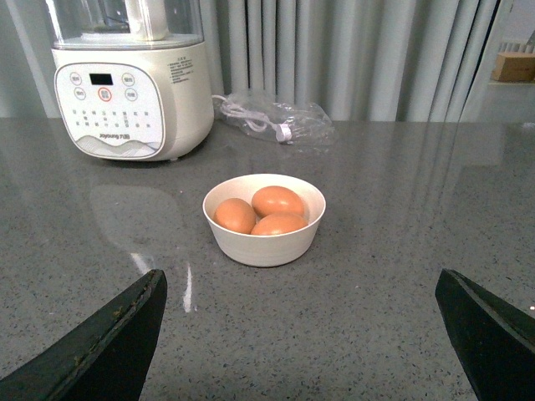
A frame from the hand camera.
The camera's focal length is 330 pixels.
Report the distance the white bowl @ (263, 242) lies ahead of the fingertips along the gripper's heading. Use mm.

roughly 153mm

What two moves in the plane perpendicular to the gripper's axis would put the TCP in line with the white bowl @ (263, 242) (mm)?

left by 13mm; down by 100mm

